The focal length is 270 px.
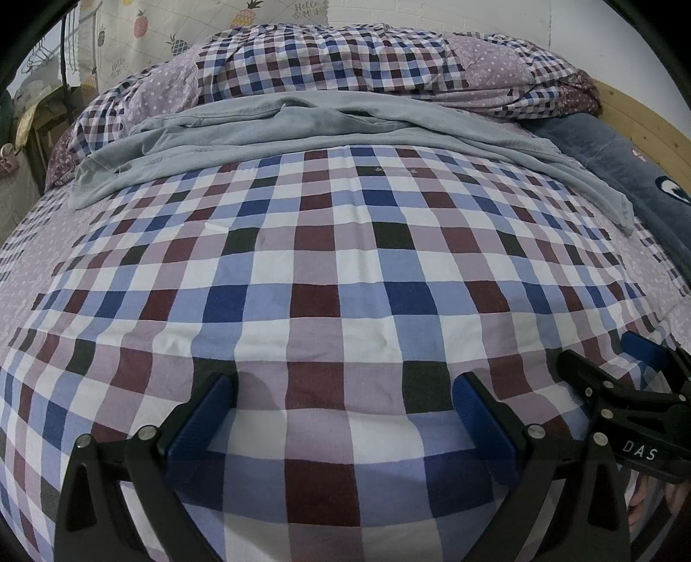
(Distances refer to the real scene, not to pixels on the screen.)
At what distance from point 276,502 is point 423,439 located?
0.191 feet

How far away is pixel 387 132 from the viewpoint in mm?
314

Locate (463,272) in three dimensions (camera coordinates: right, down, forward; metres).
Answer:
(0.074, -0.016, 0.147)

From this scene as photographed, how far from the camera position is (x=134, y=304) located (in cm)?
13.3

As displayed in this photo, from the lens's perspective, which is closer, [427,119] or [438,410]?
[438,410]

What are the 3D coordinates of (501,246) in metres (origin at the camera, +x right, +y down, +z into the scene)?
(0.118, -0.039, 0.166)

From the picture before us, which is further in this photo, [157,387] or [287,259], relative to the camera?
[287,259]

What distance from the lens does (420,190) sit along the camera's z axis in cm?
20.4

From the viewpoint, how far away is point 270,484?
0.244 feet

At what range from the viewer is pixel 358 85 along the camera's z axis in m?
0.47

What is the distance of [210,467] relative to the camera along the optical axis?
0.08m

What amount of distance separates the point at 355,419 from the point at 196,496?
0.07 m

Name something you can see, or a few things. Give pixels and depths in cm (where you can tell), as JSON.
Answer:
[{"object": "checked bedsheet", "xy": [328, 276], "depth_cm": 14.1}, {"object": "grey garment", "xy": [328, 126], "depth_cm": 28.4}, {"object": "pineapple-print curtain", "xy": [172, 26]}, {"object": "dark blue blanket", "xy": [626, 169]}, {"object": "bunched checked duvet", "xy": [345, 56]}]

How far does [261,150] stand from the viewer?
0.27 m

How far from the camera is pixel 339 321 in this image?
0.12m

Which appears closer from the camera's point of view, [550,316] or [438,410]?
[438,410]

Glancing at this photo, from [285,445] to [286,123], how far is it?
36.3 centimetres

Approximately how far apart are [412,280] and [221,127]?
14.59 inches
